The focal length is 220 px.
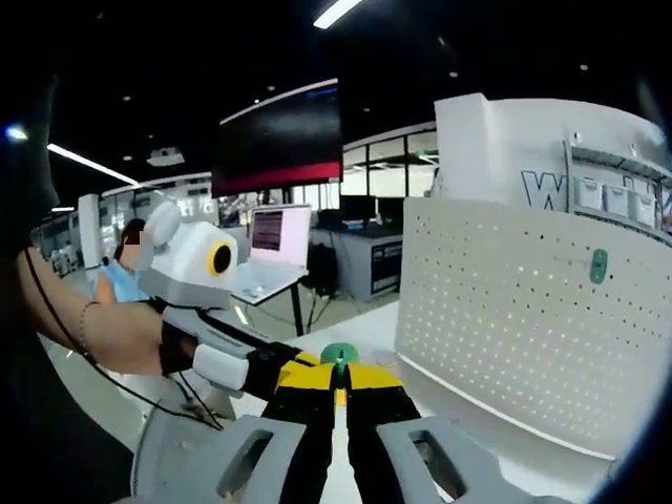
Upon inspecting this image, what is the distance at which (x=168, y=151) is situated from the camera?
3.322 m

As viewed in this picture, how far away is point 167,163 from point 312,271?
4399mm

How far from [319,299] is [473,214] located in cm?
253.8

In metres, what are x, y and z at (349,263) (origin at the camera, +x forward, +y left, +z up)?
(2.661, -0.109, -0.033)

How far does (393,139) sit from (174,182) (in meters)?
5.136

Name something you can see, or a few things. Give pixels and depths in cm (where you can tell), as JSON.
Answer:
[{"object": "seated person", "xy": [124, 275]}, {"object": "green hook assembly", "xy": [337, 354]}, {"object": "laptop", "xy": [275, 236], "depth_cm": 85.3}, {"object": "plate", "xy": [504, 326], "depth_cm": 27.4}, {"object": "large dark screen", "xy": [278, 143], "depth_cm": 63.6}]

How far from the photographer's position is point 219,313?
0.538ft

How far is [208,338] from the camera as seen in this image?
109 millimetres

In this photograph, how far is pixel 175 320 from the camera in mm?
109

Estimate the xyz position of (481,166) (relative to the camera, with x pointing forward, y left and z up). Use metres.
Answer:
(2.013, -1.622, 1.078)

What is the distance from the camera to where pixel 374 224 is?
3470 millimetres

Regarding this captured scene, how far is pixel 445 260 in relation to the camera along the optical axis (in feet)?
1.189

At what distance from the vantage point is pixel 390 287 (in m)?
2.781

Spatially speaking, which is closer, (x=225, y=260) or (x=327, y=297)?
(x=225, y=260)

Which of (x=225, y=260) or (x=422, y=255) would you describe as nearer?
(x=225, y=260)

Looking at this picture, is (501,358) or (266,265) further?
(266,265)

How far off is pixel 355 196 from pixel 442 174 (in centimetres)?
124.3

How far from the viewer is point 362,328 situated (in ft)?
2.095
